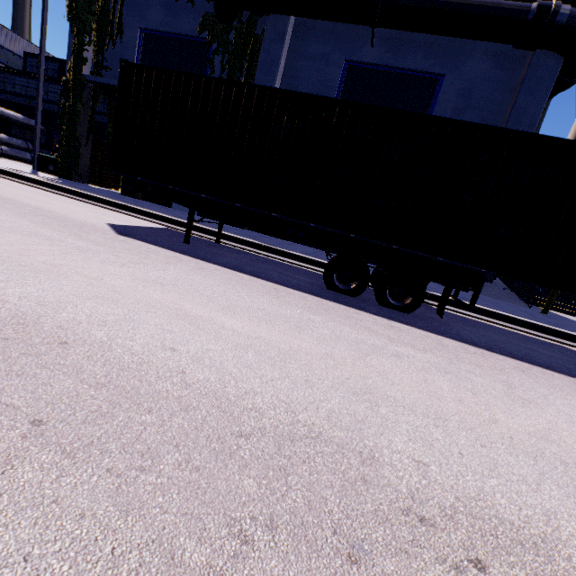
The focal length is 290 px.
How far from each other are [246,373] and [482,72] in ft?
47.6

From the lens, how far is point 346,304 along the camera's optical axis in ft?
16.8

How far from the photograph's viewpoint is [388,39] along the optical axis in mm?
11359

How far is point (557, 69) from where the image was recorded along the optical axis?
32.5ft

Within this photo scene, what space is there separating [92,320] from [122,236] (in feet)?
13.8

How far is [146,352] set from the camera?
203 cm

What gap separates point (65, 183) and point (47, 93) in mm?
22409

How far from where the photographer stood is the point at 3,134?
81.7ft

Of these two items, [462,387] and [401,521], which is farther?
[462,387]

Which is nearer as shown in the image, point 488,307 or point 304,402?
point 304,402

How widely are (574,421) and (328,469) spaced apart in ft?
9.62

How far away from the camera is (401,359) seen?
10.5ft

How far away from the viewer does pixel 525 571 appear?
119 cm

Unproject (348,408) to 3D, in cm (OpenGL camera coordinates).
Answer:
(42, -84, -201)

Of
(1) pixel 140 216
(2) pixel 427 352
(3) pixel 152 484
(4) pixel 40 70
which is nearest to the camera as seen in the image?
(3) pixel 152 484

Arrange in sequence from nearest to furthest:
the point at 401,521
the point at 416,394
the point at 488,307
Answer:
the point at 401,521 < the point at 416,394 < the point at 488,307

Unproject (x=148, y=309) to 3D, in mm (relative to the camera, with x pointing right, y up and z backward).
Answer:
(-1330, -201, -2736)

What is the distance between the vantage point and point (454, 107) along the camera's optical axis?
11.2 meters

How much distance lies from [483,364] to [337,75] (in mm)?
12840

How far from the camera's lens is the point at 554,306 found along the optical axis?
15859 millimetres

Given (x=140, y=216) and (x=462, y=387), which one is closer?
(x=462, y=387)

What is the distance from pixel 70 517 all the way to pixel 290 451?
2.99 ft

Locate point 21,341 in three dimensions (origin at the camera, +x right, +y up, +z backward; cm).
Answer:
(-165, -33, -179)
